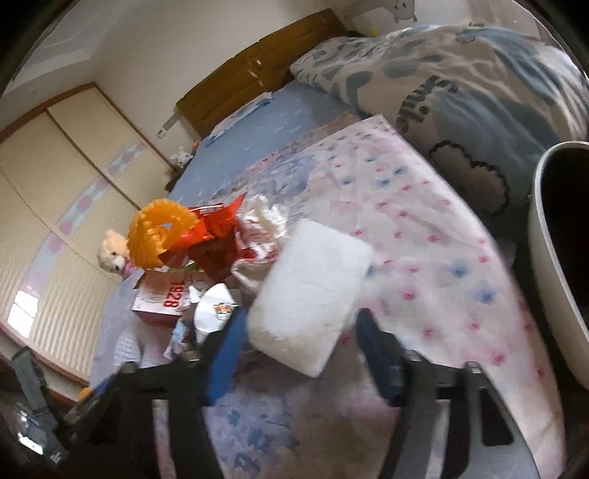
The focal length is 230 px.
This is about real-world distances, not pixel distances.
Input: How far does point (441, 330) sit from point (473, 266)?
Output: 0.042 m.
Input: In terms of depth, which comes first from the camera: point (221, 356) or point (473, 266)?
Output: Point (221, 356).
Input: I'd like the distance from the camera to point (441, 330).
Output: 0.094 m.
